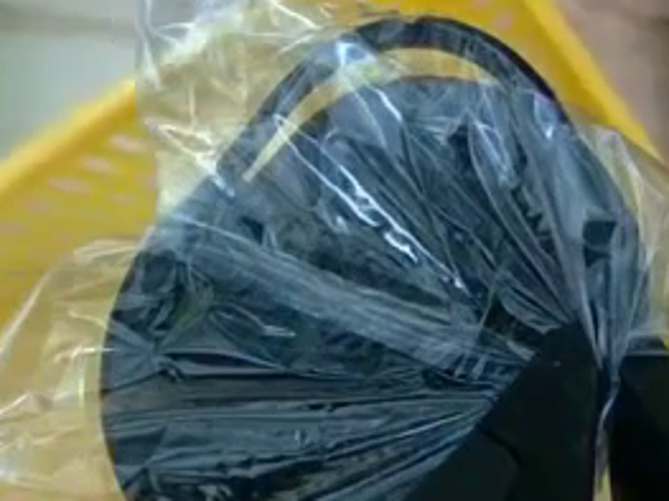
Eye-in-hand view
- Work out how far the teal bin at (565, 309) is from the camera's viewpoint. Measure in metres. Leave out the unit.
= not in the image
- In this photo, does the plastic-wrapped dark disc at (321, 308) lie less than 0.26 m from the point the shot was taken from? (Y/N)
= Y
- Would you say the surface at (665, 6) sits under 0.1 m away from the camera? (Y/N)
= N
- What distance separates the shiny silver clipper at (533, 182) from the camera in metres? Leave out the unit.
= not in frame
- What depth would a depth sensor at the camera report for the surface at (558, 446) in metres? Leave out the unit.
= 0.070
